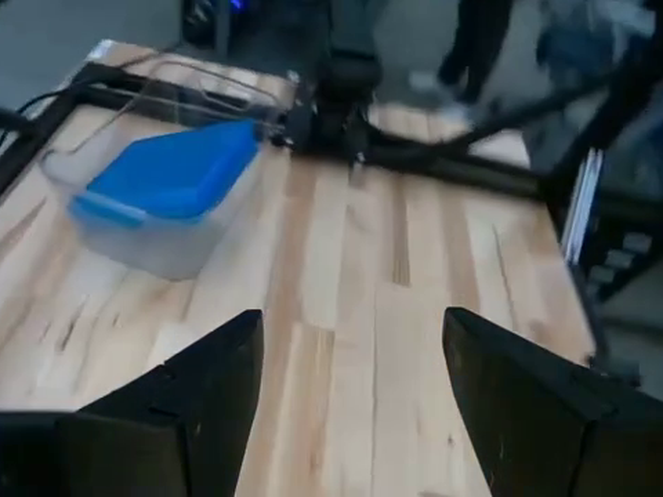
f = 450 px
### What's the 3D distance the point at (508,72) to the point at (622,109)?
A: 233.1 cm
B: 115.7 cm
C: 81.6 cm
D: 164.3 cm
A

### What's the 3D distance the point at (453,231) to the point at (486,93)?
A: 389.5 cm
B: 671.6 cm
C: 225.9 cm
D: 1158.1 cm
C

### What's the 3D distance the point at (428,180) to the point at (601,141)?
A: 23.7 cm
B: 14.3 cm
A

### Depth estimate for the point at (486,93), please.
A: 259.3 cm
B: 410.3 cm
A

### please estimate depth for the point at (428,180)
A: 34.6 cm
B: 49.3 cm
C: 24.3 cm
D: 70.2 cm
D

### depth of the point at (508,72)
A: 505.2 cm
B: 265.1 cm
B

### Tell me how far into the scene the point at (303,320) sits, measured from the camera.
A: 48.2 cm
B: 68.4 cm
A

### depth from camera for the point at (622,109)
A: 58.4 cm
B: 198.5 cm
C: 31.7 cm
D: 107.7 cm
A

